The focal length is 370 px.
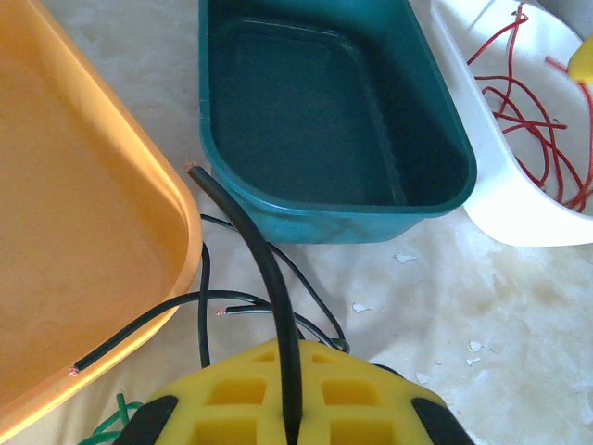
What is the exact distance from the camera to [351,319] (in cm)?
22.3

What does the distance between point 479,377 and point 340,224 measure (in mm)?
135

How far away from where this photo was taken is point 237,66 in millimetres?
295

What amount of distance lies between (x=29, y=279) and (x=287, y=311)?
0.598ft

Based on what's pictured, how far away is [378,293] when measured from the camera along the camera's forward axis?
9.28 inches

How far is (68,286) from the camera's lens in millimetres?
188

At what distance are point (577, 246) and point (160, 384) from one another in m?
0.335

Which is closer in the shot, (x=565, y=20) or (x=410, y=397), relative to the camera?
(x=410, y=397)

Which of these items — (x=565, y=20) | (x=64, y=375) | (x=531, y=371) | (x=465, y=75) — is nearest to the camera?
(x=64, y=375)

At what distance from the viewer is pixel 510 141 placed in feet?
1.121

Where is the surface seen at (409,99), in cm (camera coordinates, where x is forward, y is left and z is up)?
(27.6, -9.0, 9.6)

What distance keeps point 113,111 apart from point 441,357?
0.763 feet

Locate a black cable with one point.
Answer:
[243,222]

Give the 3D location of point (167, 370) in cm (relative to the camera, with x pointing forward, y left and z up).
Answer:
(18.5, 6.3, -7.4)

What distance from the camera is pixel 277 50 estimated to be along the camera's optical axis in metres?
0.317

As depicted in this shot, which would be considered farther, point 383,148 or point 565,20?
point 565,20

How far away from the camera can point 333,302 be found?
225 mm

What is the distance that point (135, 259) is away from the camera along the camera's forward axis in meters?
0.203
